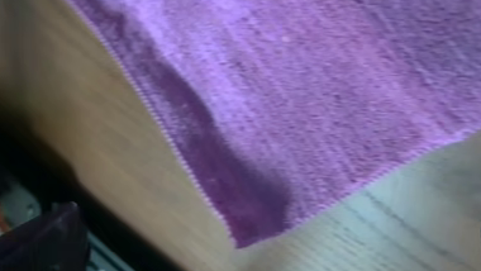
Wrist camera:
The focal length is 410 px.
If we only count the gripper's forward direction, how far is the lilac cloth at <337, 4> from the fingertips? -> 9.4cm
The lilac cloth at <337, 4> - right of the hand or not? (Y/N) -> Y
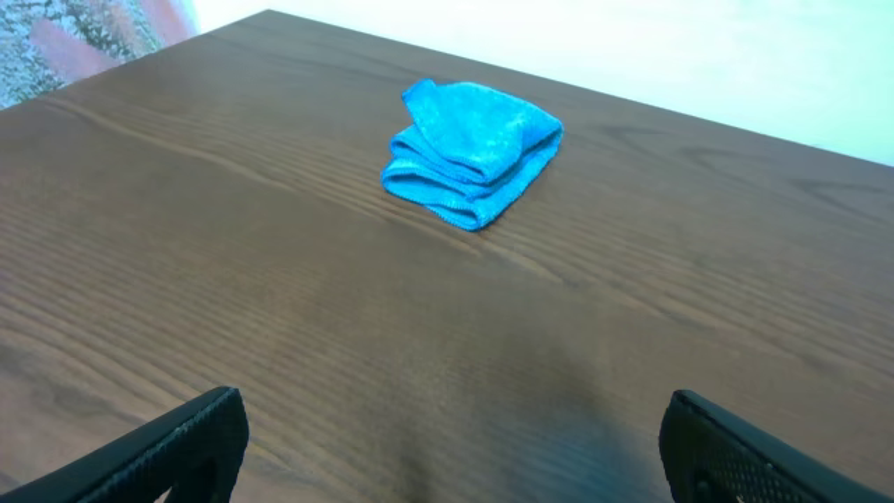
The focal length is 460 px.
If we only count the gripper's forward direction, how far is the cloth at <477, 147> from the fingertips? -> 30.2cm
The cloth at <477, 147> - right of the hand or not? (Y/N) -> Y
